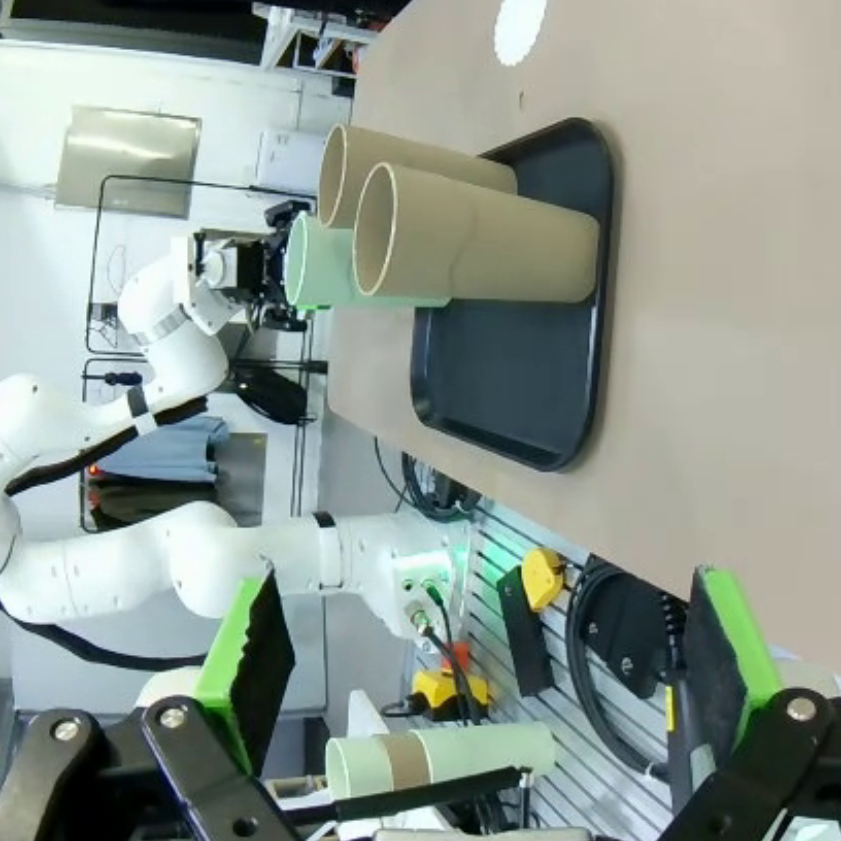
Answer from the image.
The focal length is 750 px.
how wide would u say the tan cup at (433, 238) is
Use centimeters. Digits only.
7.1

For the tray at (506, 372) and the tan cup at (433, 238), whose distance to the camera is larger?
tray

how long is the tan cup at (433, 238)
Use centimeters. Digits only.
16.8

